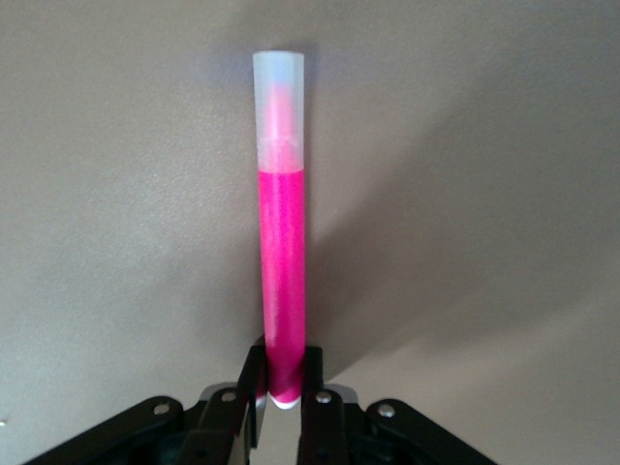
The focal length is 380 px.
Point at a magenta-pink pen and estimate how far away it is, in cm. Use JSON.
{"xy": [278, 70], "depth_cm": 10.8}
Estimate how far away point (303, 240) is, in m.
0.132
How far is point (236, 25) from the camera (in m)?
0.117
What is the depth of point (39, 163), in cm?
13.5
